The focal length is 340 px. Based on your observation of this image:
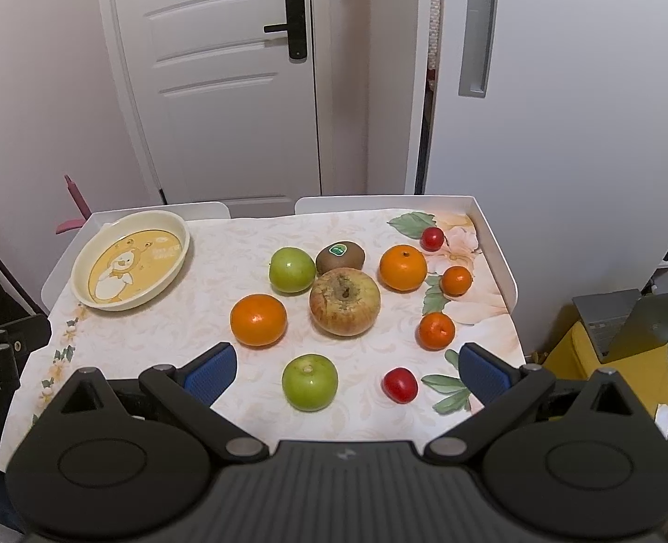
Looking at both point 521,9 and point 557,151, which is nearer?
point 521,9

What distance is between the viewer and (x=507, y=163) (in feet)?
1.757

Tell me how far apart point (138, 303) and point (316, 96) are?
3.520ft

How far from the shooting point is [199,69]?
1086 millimetres

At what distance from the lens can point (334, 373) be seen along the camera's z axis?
30.9 centimetres

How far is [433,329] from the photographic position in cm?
34.5

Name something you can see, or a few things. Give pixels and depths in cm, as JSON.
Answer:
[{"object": "yellow box", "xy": [589, 361], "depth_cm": 67.5}, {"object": "kiwi", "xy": [340, 256], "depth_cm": 41.7}, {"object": "big reddish apple", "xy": [345, 300], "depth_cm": 34.6}, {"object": "floral cloth", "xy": [228, 256], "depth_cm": 47.3}]

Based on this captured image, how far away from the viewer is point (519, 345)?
13.68 inches

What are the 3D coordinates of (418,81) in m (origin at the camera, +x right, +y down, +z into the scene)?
(0.122, -0.275, 0.441)

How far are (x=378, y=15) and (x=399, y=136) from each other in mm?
411

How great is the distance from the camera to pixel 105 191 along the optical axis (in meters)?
1.121

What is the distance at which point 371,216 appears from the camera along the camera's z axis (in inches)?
20.19

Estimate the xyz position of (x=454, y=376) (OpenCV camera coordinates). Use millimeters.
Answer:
(125, 111, 336)

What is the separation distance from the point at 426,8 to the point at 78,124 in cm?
117.3

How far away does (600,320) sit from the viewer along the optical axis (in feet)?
2.382

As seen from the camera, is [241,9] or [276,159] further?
[276,159]

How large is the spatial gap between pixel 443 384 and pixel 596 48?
58.1cm

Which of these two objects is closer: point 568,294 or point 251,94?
point 568,294
